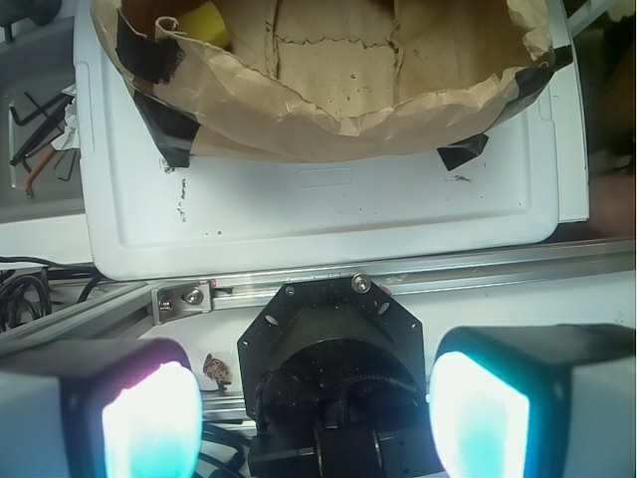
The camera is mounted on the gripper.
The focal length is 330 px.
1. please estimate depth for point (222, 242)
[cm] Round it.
30 cm
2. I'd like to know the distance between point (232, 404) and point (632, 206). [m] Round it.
0.55 m
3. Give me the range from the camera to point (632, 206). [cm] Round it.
38 cm
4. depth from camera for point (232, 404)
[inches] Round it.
13 in
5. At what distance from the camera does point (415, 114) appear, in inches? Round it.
6 in
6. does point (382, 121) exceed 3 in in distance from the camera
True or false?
True
